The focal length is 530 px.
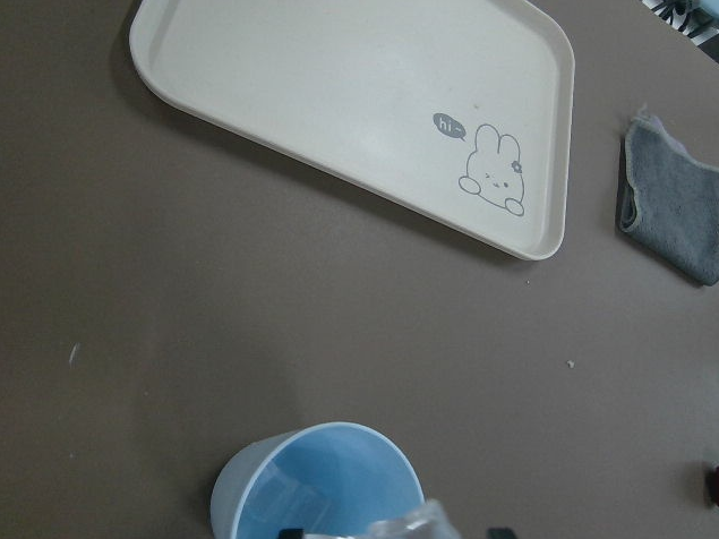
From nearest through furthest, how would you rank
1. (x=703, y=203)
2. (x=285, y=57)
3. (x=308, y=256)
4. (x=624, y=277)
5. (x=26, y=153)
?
(x=26, y=153), (x=308, y=256), (x=285, y=57), (x=624, y=277), (x=703, y=203)

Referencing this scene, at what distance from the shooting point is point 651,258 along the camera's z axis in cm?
44.9

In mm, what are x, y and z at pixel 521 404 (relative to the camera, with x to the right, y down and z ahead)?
(107, 89, 347)

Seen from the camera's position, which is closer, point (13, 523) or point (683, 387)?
point (13, 523)

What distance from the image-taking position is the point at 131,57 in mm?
278

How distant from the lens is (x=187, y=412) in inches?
9.87

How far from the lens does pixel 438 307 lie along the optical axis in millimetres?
334

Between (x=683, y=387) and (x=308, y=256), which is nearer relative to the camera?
(x=308, y=256)

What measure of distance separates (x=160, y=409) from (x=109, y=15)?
206 millimetres

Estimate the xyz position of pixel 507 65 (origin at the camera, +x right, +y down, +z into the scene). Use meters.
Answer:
(0.117, -0.162, 0.417)

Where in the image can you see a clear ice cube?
[405, 525]

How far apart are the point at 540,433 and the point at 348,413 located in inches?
5.62

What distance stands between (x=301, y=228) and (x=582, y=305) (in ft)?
0.745

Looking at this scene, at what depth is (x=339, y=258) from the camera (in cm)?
30.8

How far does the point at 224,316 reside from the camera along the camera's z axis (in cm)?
27.0

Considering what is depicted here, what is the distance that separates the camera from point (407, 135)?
35.2cm

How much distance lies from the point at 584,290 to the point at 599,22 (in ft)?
0.891

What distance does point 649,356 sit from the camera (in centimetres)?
41.8

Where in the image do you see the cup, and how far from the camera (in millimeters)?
(321, 485), 259 millimeters
